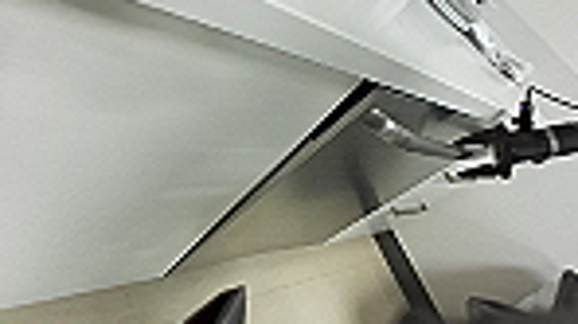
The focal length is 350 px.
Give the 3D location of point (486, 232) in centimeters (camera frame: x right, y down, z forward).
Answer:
(77.1, 27.5, 137.5)

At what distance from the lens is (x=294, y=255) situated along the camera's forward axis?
135.6cm

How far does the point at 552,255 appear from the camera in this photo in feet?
4.037

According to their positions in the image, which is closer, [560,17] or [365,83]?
[365,83]

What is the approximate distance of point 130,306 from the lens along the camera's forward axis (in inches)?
36.30

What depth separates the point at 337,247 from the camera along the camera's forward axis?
1530mm

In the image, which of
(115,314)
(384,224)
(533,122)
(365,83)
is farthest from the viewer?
(384,224)

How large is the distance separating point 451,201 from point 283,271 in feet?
2.478

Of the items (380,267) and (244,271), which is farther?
(380,267)

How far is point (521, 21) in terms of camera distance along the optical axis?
4.201 ft

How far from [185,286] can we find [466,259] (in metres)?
1.087

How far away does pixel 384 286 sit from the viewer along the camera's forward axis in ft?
5.123

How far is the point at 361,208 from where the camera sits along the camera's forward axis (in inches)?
42.91

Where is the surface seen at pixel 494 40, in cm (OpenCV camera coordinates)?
(67.8, -40.1, 114.5)

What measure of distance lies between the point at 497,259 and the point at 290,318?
0.821 m

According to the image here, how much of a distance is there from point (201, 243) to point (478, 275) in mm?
1136

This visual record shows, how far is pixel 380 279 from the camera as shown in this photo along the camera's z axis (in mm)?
1580

